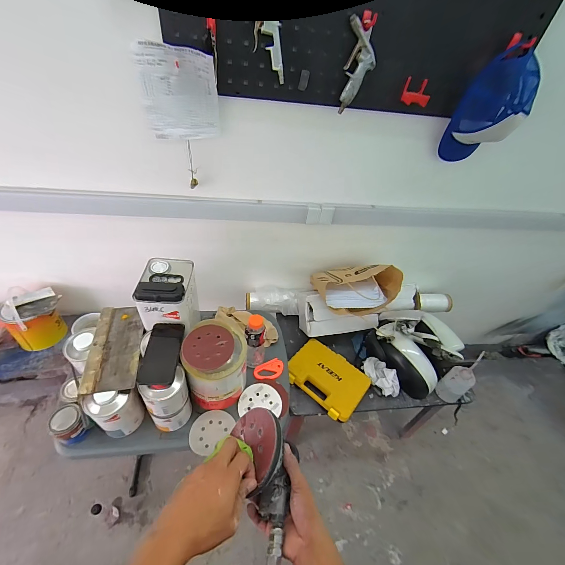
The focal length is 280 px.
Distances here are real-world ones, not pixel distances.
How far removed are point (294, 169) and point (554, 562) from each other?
6.502 ft

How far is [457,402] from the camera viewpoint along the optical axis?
105.9 cm

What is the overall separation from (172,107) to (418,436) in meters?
1.710

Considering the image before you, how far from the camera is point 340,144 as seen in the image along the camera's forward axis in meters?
1.121

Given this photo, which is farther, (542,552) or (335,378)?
(542,552)

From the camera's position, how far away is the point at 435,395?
1.061m

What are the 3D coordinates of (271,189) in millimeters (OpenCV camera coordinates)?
(-50, -435, 1328)

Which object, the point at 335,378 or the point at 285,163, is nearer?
the point at 335,378

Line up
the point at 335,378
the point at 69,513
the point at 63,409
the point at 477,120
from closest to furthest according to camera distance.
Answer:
the point at 63,409
the point at 477,120
the point at 335,378
the point at 69,513

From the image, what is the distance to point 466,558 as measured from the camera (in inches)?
46.21

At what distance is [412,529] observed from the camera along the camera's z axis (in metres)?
1.223

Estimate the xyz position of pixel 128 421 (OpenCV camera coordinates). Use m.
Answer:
(-0.380, 0.343, 0.701)

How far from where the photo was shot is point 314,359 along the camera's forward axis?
1.050 metres

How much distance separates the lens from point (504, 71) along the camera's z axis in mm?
702

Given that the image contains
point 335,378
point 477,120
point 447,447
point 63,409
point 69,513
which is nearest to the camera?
point 63,409

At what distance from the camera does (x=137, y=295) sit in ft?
2.266

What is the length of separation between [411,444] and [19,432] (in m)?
1.855

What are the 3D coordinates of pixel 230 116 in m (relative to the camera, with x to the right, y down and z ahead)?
(-0.202, -0.649, 1.112)

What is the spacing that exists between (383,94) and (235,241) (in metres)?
0.750

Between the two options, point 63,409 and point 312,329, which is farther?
point 312,329

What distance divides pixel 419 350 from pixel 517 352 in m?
1.479

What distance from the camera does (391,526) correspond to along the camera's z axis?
122.2 centimetres

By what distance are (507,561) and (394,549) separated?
488 mm
